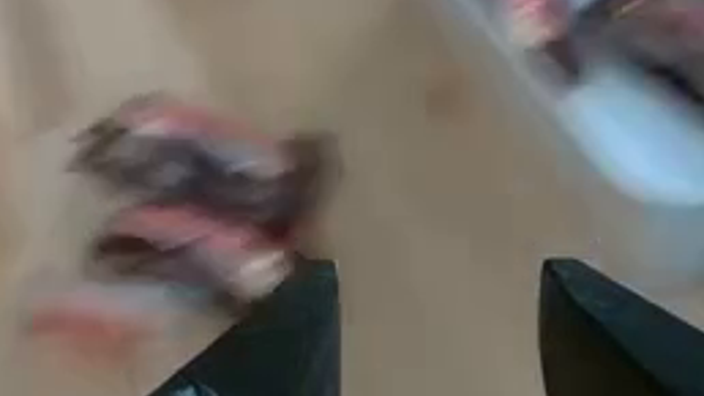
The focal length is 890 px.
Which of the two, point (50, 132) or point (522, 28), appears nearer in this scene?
point (522, 28)

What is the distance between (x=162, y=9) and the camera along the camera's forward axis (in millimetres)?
402

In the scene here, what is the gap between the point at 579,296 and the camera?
0.095m

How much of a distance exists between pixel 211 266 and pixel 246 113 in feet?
0.266

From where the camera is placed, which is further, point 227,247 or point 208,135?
point 208,135

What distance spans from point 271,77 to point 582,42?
0.416 feet

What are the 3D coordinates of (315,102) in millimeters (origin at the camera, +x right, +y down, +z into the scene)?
(-14, -38, 355)

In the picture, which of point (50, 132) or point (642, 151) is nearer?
point (642, 151)

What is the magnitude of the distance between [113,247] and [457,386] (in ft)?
0.435

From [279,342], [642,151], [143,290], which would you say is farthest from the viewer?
[143,290]

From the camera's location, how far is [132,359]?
1.056 feet

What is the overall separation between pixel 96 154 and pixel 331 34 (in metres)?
0.107

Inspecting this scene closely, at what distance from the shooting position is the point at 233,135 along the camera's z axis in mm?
332

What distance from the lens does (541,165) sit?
1.039ft

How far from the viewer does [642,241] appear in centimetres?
26.3

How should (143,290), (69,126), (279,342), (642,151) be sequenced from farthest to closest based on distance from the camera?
(69,126)
(143,290)
(642,151)
(279,342)

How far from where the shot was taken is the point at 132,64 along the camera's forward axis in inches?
15.35

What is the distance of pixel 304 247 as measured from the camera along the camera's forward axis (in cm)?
32.6

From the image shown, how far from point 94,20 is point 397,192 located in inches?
6.97

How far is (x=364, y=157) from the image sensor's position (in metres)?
0.337

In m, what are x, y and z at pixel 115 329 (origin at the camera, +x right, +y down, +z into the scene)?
(-0.086, 0.047, 0.329)

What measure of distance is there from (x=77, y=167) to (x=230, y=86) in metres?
0.071

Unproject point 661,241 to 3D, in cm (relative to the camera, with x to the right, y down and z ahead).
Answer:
(8.8, 1.2, 24.9)
